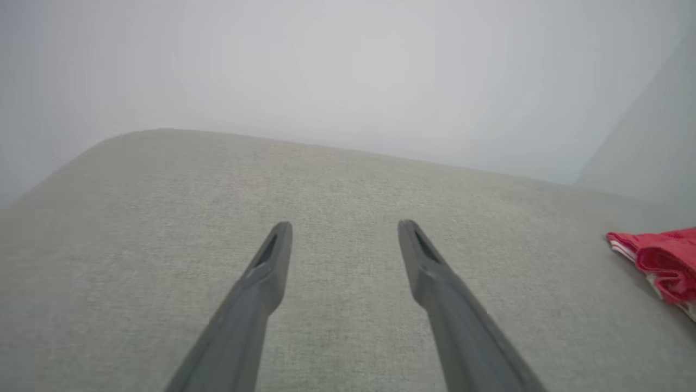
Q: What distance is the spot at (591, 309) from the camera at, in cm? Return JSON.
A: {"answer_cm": 22.2}
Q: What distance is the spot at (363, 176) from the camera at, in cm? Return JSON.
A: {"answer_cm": 34.1}
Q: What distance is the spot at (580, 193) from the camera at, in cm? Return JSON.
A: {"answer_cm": 41.8}
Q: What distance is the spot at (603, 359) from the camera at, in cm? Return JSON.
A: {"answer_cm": 18.8}
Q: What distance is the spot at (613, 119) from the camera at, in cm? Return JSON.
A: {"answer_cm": 61.0}
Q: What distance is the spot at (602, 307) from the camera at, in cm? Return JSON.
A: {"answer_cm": 22.4}
